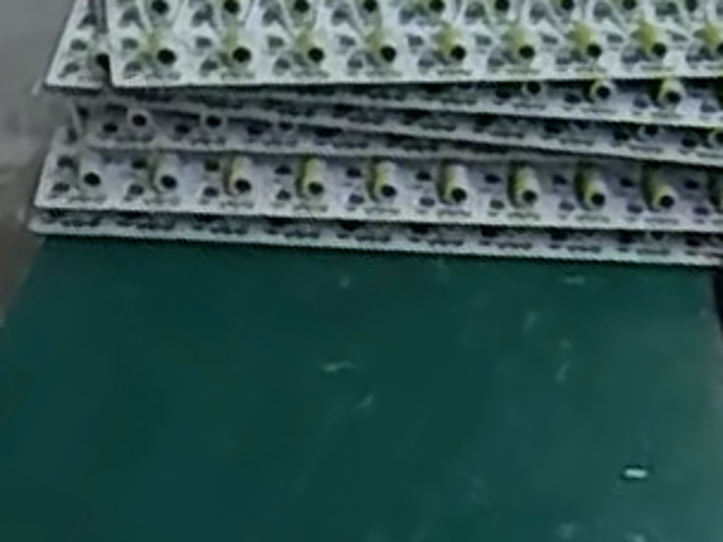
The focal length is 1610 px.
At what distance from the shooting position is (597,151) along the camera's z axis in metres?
0.52

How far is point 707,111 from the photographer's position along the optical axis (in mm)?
513

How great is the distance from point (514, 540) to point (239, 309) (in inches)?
4.98

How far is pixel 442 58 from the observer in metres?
0.51

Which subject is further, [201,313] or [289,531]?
[201,313]

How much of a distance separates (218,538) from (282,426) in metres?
0.04

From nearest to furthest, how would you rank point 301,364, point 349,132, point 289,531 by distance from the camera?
1. point 289,531
2. point 301,364
3. point 349,132

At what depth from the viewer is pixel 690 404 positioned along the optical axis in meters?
0.45

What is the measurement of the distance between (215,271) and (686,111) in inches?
6.22

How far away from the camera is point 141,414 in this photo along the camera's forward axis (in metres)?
0.45

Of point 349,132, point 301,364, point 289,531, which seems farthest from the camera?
point 349,132

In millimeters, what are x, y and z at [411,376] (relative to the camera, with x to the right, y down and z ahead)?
(14, 30, 457)

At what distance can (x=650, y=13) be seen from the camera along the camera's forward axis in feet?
1.81

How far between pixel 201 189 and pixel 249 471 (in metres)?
0.12

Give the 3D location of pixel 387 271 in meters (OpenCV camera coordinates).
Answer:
(0.008, 0.000, 0.506)

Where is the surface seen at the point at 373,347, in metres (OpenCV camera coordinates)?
(0.004, 0.022, 0.469)

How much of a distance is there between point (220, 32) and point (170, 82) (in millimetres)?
32

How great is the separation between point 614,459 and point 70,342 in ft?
0.53

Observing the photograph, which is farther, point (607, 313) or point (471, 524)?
point (607, 313)

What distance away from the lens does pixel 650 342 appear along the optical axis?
48.0cm

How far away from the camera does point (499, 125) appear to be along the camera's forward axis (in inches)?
20.35

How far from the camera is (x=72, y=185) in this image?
51.1cm
